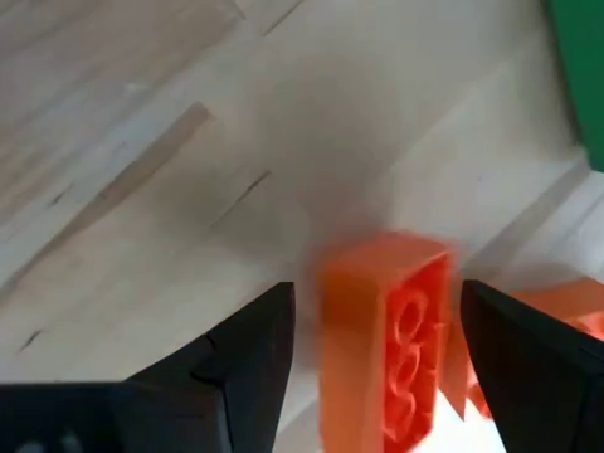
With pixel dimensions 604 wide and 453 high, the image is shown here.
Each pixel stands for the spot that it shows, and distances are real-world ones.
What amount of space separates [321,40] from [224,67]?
2.4 centimetres

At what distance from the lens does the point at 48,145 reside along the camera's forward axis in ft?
0.317

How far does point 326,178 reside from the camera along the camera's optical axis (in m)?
0.112

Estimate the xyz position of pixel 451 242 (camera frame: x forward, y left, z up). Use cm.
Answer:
(12.7, -4.8, -0.5)

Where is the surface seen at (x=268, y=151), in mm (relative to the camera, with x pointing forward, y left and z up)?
(106, 8, 19)

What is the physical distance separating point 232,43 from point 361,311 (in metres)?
0.070

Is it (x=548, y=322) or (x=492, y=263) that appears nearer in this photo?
(x=548, y=322)

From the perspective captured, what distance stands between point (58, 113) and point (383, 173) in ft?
0.261

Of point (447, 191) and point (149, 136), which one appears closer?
point (149, 136)

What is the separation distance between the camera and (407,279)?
0.325 feet

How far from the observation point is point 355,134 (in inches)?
4.29

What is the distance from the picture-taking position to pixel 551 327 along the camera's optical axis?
72mm

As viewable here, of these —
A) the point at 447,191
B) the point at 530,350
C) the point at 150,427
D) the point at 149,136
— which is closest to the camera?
the point at 150,427

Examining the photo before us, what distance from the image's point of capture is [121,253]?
0.355 feet

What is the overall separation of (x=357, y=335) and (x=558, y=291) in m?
0.088

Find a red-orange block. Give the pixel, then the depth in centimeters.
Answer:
(384,339), 9.8 centimeters

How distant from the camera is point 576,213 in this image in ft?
0.436

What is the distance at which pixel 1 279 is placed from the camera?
0.105 m
